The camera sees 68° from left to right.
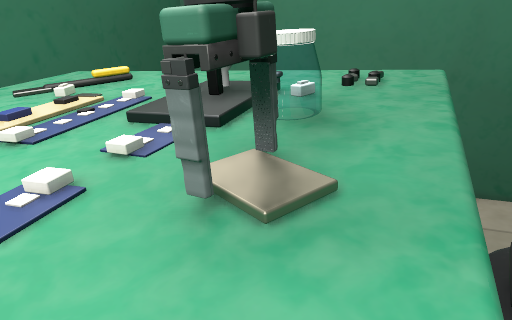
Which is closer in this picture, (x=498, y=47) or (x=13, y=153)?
(x=13, y=153)

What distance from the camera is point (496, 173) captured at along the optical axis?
68.14 inches

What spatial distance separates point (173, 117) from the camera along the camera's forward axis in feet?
1.012

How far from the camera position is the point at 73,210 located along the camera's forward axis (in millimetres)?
359

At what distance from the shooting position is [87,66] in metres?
1.498

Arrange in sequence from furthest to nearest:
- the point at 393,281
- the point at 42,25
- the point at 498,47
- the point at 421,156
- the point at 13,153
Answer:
the point at 498,47 → the point at 42,25 → the point at 13,153 → the point at 421,156 → the point at 393,281

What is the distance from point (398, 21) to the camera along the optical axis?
1.658 metres

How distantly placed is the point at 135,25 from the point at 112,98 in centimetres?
102.1

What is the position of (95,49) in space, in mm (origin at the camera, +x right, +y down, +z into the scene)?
(-645, -444, 1527)

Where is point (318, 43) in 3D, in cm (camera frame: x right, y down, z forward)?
(30.0, -55.9, 182.4)

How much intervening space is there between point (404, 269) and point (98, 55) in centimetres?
157.0

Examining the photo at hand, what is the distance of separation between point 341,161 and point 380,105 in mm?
259

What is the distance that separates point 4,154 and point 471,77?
67.66 inches

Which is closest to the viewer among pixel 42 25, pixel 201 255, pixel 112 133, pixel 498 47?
pixel 201 255

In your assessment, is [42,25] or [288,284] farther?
[42,25]

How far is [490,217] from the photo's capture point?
1.643 meters

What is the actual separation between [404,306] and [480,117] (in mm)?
1732

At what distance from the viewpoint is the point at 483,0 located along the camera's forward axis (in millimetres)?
1515

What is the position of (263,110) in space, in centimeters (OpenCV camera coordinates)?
(0.8, -5.3, 41.0)

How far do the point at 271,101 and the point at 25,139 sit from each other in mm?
404

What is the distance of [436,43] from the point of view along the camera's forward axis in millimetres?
1633

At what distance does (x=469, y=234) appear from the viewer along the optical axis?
28.1 cm

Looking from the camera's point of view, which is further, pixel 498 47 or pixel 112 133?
pixel 498 47
